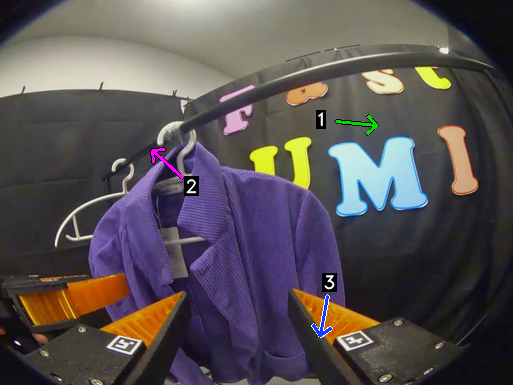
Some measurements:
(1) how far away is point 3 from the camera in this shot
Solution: approximately 73 millimetres
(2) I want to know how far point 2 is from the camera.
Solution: approximately 363 millimetres
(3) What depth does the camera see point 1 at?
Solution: approximately 719 millimetres
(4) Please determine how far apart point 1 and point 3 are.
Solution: approximately 903 millimetres
